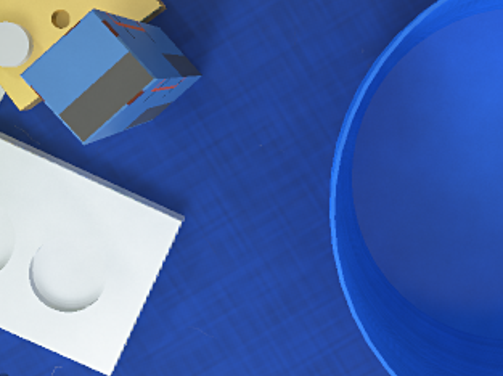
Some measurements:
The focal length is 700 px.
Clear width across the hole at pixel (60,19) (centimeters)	1
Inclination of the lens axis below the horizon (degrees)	79
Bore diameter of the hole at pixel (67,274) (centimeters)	4
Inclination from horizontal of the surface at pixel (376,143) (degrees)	0
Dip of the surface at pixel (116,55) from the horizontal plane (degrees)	0
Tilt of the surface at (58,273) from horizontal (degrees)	0
